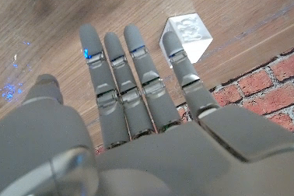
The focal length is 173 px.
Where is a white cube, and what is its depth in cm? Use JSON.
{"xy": [187, 33], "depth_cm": 25.6}
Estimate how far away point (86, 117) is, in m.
0.488
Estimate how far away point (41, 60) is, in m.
0.260
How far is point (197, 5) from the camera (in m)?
0.269
